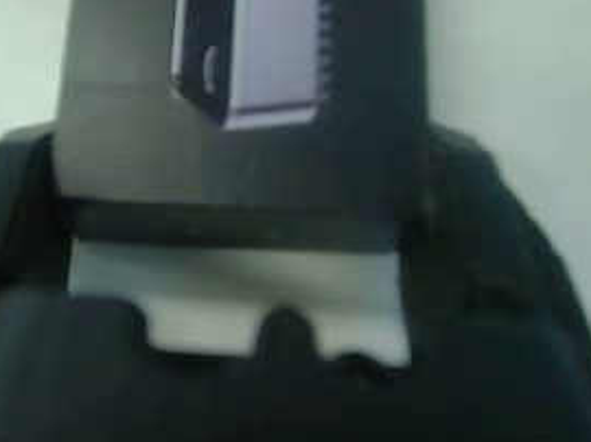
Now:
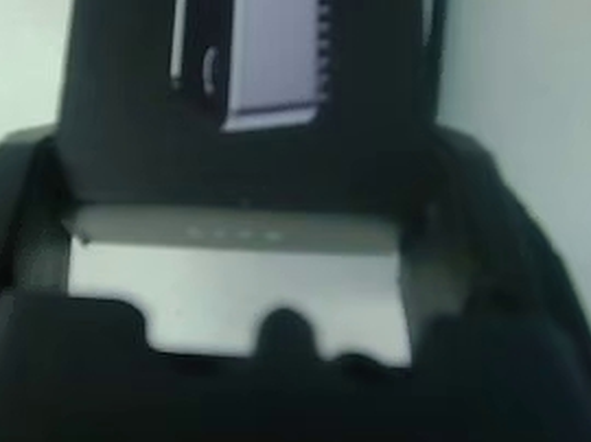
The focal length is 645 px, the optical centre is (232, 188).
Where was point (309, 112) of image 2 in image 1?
moved
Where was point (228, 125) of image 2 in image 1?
moved
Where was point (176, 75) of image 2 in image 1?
moved
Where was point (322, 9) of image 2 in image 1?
moved
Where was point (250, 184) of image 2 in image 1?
moved
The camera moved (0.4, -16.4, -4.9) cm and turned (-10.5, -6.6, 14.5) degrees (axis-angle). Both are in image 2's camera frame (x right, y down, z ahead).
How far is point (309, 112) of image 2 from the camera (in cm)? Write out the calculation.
In image 1: it moved, so can't triangulate
Estimated depth ≈ 9.5 cm
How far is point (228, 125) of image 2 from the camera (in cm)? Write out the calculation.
In image 1: it moved, so can't triangulate
Estimated depth ≈ 9.5 cm
